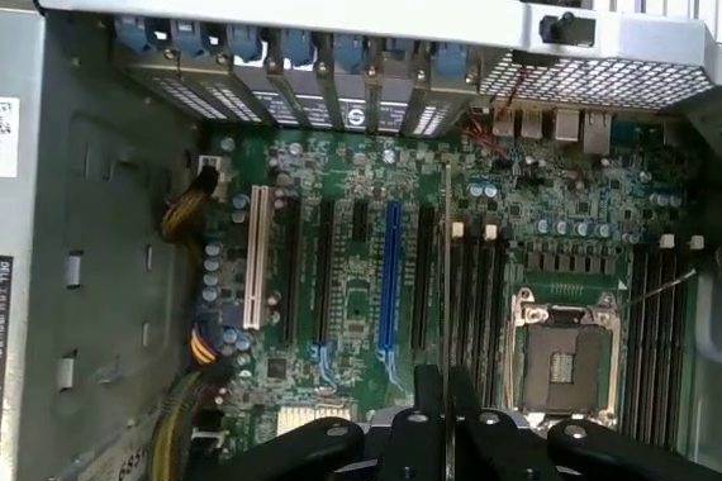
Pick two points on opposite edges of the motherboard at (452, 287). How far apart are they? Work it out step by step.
Actual size ≈ 27.4 cm
Endpoints: (200, 290), (629, 285)
Size in the image = √((629 - 200)² + (290 - 285)²) = 429 px
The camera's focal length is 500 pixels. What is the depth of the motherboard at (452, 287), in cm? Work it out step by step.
Distance = focal length × actual size / size in the image = 500 × 27.4 / 429 = 31.9 cm
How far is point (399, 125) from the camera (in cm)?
29.1
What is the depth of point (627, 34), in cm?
17.3
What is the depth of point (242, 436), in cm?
31.0
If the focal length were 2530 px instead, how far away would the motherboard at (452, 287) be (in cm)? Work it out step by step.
Distance = focal length × actual size / size in the image = 2530 × 27.4 / 429 = 161.6 cm
